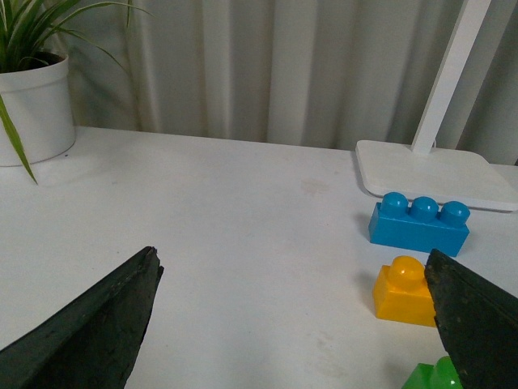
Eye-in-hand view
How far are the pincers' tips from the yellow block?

Around 21.1 cm to the yellow block.

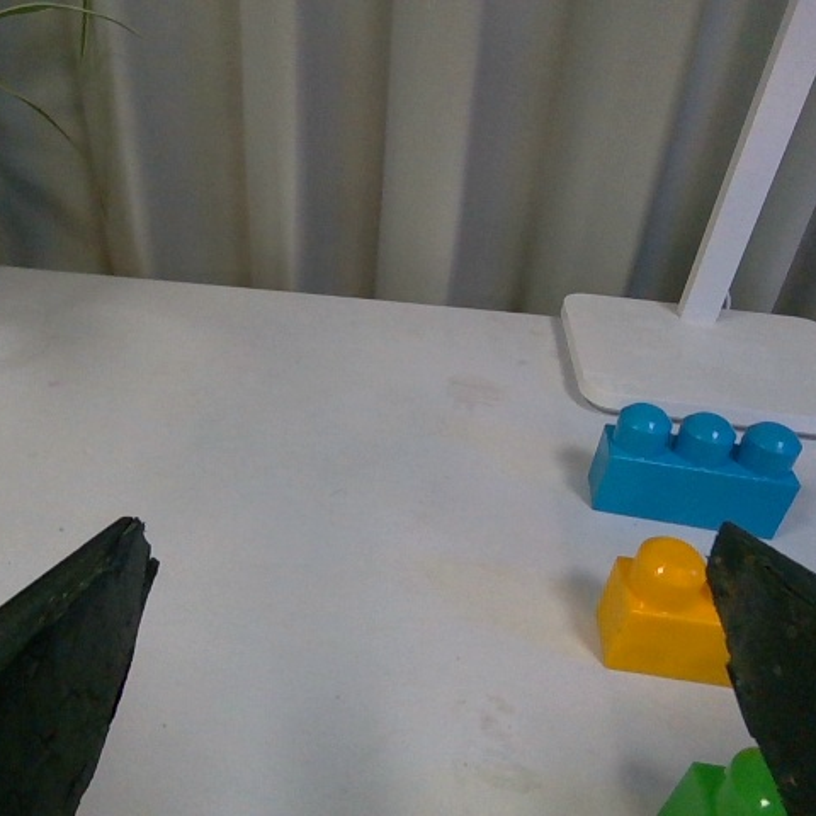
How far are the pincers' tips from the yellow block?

Around 21.1 cm to the yellow block.

